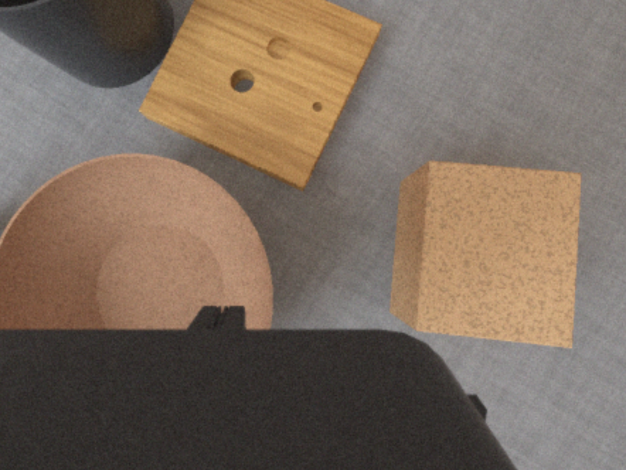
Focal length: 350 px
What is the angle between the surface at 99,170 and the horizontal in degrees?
71 deg
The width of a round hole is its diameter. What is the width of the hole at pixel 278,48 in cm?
1.3 centimeters
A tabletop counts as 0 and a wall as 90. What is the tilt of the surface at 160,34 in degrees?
85 deg
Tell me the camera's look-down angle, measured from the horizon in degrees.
87 deg
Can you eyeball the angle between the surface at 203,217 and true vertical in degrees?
46 deg
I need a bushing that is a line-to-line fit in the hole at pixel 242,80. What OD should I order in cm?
1.4 centimeters
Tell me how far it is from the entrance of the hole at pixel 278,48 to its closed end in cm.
0.4 centimeters
